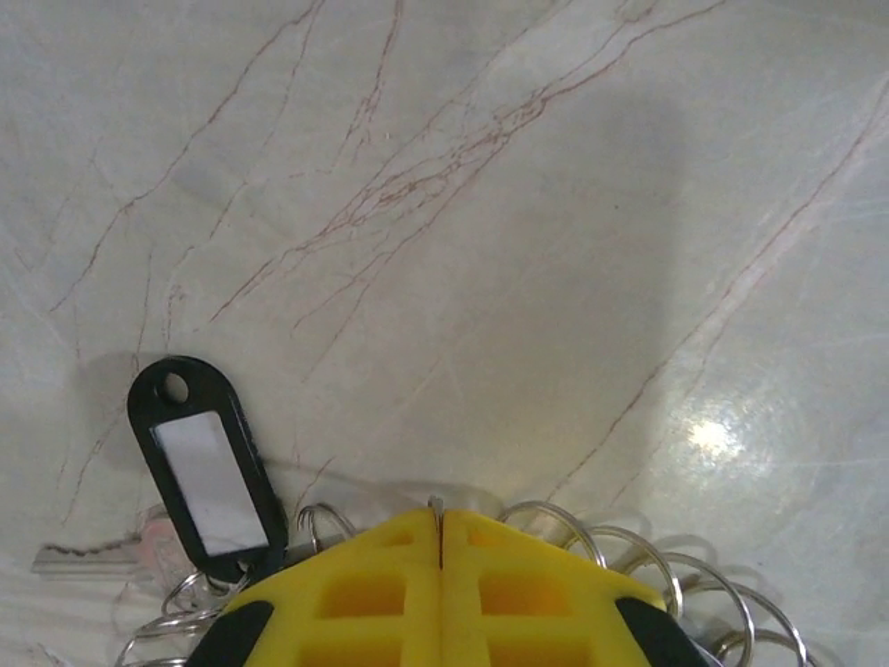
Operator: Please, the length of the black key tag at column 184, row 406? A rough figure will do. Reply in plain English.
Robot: I'd guess 5 cm.
